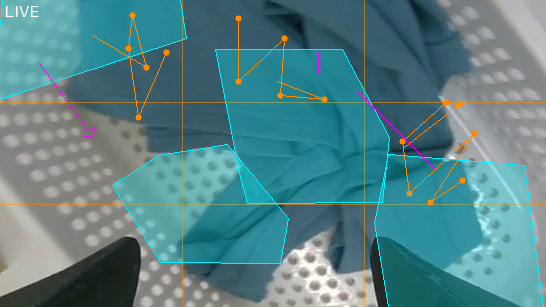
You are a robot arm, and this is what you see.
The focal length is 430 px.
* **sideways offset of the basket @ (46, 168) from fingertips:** left: 12.0 cm
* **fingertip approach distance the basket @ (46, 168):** 8.2 cm
